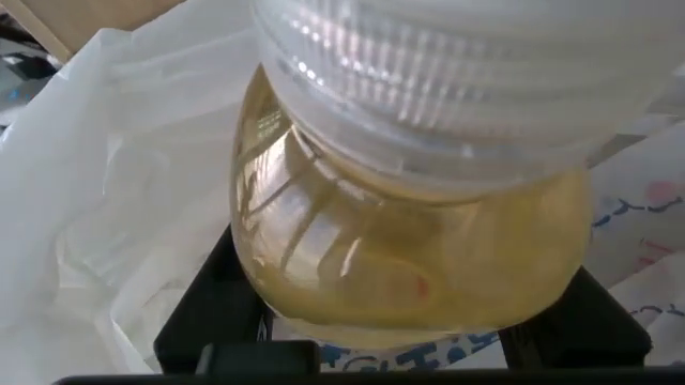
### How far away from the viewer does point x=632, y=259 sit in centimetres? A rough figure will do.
Around 18 centimetres

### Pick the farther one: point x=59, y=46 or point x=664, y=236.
Point x=59, y=46

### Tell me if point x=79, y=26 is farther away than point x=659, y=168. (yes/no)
Yes

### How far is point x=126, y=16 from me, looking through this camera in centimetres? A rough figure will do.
Around 42 centimetres

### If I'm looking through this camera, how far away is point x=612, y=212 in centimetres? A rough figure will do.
Around 20 centimetres

